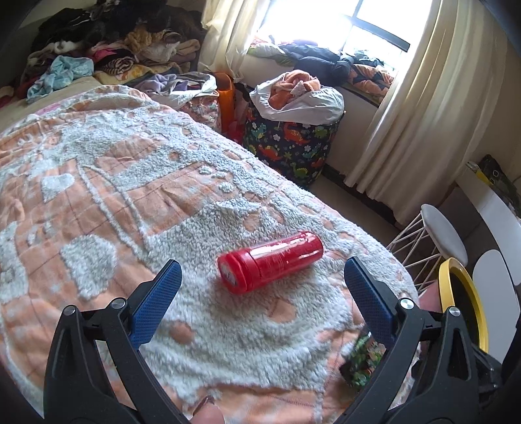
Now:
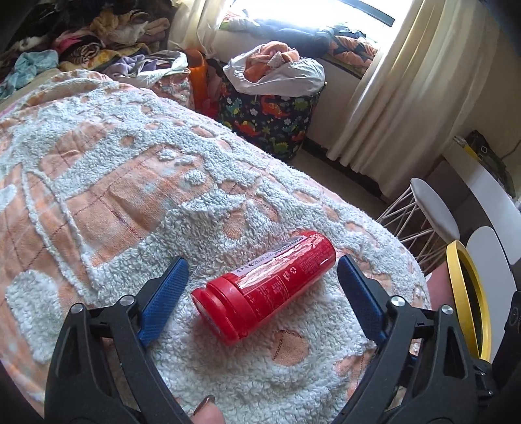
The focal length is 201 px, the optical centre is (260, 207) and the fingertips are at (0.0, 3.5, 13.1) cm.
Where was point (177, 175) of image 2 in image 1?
[213, 184]
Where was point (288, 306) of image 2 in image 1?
[284, 281]
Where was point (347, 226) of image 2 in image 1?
[340, 235]
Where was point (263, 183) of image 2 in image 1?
[275, 196]
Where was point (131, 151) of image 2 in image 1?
[177, 164]
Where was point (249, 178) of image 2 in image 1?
[265, 192]
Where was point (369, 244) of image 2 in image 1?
[358, 250]
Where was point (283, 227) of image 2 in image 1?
[287, 228]
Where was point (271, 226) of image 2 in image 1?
[277, 226]
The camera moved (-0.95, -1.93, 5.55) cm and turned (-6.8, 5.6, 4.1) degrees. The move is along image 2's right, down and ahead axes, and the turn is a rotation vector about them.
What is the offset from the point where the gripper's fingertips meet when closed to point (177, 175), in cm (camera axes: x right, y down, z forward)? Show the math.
Match in image 1: (213, 184)
Lens distortion: too large to triangulate
Estimated depth ~ 13.6 cm
Right of the camera ~ -6.0 cm
Down from the camera ~ -2.3 cm
Offset = (right, down, depth) - fingertips = (-6.0, -2.3, 13.6) - (0.0, 3.5, 13.1) = (-6.0, -5.8, 0.5) cm
If I closed now, would that point be between the fingertips? no
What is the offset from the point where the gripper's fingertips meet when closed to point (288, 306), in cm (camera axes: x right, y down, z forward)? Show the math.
Match in image 1: (284, 281)
Lens distortion: too large to triangulate
Estimated depth ~ 11.2 cm
Right of the camera ~ 1.7 cm
Down from the camera ~ 6.1 cm
Offset = (right, down, depth) - fingertips = (1.7, 6.1, 11.2) - (0.0, 3.5, 13.1) = (1.7, 2.6, -1.9) cm
If I closed now, would that point be between the fingertips? no
